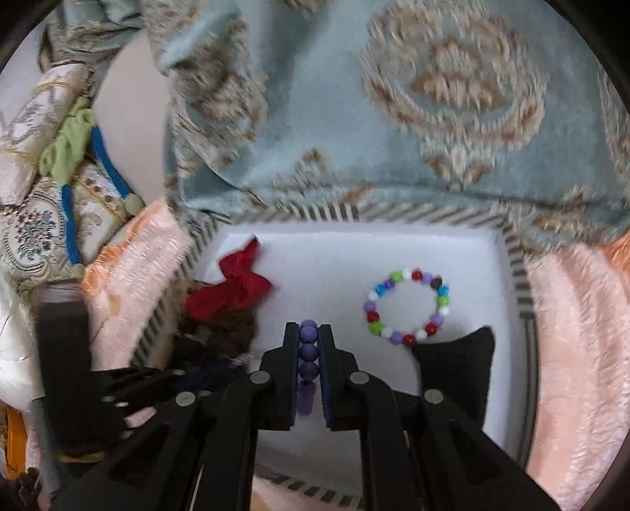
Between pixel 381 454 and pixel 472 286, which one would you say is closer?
pixel 381 454

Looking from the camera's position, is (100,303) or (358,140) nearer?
(358,140)

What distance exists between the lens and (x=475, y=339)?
11.0 cm

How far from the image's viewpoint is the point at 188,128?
0.918ft

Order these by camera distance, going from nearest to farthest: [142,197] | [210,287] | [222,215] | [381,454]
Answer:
[381,454]
[210,287]
[222,215]
[142,197]

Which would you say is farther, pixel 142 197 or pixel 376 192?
pixel 142 197

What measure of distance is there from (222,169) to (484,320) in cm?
36.5

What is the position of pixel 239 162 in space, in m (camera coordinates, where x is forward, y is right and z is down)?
(0.317, -0.093, -0.154)

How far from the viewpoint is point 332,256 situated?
9.10 inches

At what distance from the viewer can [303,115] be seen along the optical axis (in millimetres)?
247

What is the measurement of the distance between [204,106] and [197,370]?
342 millimetres

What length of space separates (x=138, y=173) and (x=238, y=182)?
0.474m

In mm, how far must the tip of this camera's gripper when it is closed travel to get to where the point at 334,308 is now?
72

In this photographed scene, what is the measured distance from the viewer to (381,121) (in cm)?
21.0

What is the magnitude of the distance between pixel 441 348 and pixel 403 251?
108mm

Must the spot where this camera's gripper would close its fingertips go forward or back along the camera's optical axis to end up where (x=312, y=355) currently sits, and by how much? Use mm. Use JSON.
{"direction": "back", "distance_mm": 21}

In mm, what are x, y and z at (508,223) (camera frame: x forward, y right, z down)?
(153, 180, -40)

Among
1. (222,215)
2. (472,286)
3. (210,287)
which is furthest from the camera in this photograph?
(222,215)

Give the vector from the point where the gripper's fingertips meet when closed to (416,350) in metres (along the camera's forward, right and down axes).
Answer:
(0.015, 0.075, 0.019)

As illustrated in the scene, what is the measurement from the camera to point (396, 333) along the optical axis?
0.164 m

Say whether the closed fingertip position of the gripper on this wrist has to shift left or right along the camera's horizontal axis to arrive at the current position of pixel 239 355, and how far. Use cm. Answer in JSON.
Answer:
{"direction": "left", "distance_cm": 5.5}

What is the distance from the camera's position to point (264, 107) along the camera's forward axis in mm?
256

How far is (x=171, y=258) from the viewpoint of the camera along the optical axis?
341mm

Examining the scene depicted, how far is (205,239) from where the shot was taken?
0.279 meters

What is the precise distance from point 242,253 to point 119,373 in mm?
163

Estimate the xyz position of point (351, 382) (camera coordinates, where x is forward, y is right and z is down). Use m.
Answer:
(0.073, 0.016, 0.038)

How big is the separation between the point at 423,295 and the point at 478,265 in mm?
65
